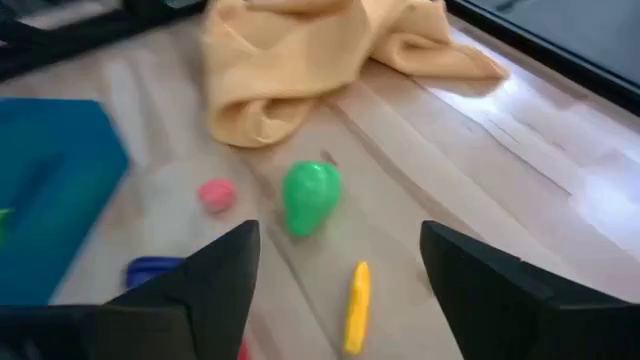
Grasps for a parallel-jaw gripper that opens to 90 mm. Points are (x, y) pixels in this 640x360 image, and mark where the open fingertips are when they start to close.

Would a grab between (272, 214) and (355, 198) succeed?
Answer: Yes

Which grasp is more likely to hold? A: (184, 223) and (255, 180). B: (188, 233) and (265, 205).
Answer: A

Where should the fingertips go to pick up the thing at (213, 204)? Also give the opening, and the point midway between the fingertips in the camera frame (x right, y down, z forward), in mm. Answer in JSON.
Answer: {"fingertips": [[202, 183], [237, 218]], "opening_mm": 56, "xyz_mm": [-89, 19, 292]}

